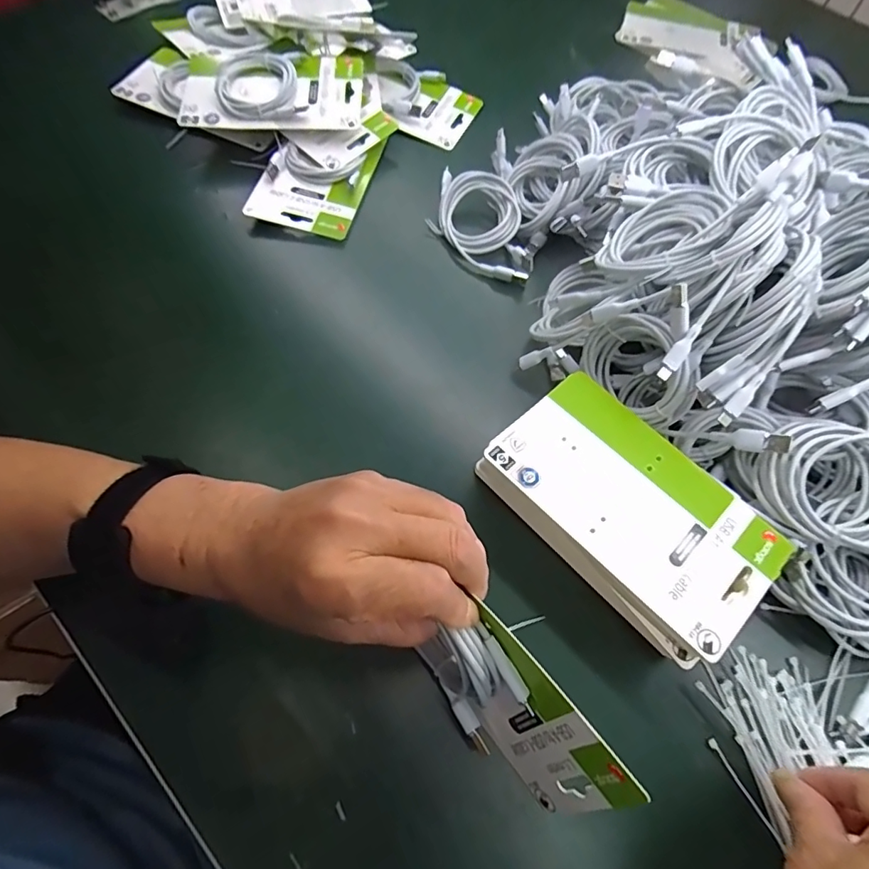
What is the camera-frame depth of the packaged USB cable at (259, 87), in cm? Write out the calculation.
Opposite edges: (183, 91), (361, 91)
Real span across the line of sight ≈ 18.4 cm
Span in the image = 361 - 183 = 178 px
Focal length ≈ 510 px
Distance = focal length · real span / span in the image = 510 · 18.4 / 178 = 52.7 cm
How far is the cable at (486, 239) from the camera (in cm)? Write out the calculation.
Opposite edges: (480, 170), (480, 275)
Real span across the line of sight ≈ 10.2 cm
Span in the image = 275 - 170 = 105 px
Distance = focal length · real span / span in the image = 510 · 10.2 / 105 = 49.5 cm
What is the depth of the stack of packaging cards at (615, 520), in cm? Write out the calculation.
Opposite edges: (518, 418), (749, 619)
Real span across the line of sight ≈ 20.4 cm
Span in the image = √((749 - 518)² + (619 - 418)²) = 306 px
Distance = focal length · real span / span in the image = 510 · 20.4 / 306 = 34.0 cm
